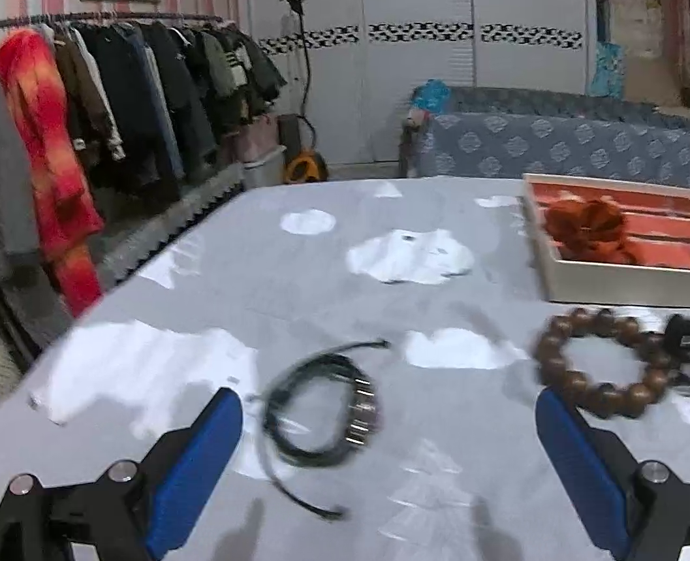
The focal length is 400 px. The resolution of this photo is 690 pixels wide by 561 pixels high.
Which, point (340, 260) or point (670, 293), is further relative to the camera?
point (340, 260)

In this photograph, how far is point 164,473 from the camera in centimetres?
7.2

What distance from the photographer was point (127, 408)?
0.22m

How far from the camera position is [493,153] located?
1371 millimetres

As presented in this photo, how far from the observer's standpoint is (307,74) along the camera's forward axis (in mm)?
2950

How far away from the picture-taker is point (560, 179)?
43.4 cm

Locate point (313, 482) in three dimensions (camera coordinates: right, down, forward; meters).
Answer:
(-0.017, 0.095, 0.172)

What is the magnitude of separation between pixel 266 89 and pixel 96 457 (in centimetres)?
246.3

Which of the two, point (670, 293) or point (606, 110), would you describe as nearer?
point (670, 293)

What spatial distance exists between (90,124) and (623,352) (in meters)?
1.41

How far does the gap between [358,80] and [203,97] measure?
1.85 meters

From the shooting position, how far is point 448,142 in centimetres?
138.5

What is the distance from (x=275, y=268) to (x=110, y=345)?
160 millimetres

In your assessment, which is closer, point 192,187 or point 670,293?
point 670,293

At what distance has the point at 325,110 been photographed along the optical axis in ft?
10.82

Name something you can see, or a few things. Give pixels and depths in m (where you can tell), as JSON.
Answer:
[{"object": "brown wooden bead bracelet", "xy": [598, 362]}, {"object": "black cord bracelet", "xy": [320, 416]}, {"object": "clothes rack", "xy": [91, 108], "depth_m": 1.004}]

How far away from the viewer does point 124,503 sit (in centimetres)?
6.0

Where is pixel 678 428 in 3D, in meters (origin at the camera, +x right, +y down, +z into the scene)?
(0.179, 0.083, 0.151)
